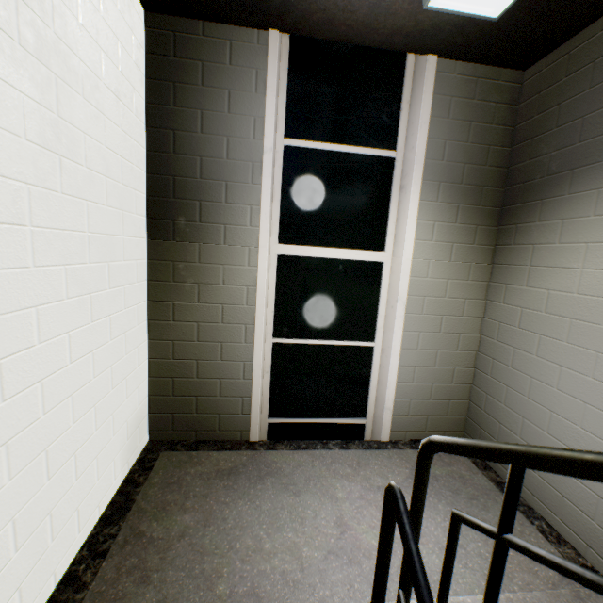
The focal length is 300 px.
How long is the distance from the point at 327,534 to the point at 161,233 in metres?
2.44

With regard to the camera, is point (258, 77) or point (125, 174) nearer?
point (125, 174)

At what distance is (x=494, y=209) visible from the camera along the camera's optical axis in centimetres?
268

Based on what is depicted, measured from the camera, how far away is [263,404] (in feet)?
9.55

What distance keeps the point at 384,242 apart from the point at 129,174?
83.3 inches

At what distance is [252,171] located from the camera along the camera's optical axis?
2.41 meters

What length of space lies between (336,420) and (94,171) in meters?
2.79

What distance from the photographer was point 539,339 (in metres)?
2.24

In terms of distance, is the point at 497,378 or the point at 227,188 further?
the point at 497,378

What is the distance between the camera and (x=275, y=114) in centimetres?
239

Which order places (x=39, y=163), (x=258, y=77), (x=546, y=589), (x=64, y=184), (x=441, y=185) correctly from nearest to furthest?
(x=39, y=163)
(x=64, y=184)
(x=546, y=589)
(x=258, y=77)
(x=441, y=185)

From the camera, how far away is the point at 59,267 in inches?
55.8

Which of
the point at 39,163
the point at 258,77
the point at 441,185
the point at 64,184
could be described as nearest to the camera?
the point at 39,163

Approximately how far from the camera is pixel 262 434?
9.72 feet

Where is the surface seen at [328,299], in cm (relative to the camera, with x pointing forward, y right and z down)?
(284, 25, -2)

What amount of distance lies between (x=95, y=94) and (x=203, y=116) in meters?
0.83

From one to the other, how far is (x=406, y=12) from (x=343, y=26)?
0.43m

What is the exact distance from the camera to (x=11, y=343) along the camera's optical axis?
1.17 metres

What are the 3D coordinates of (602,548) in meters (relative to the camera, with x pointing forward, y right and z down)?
(1.77, 1.77, 1.45)

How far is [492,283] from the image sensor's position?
2.74 m

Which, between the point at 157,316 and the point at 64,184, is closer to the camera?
the point at 64,184

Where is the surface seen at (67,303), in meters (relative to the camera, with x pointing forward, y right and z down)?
(1.49, -1.15, 0.01)

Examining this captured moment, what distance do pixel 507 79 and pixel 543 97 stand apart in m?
0.36
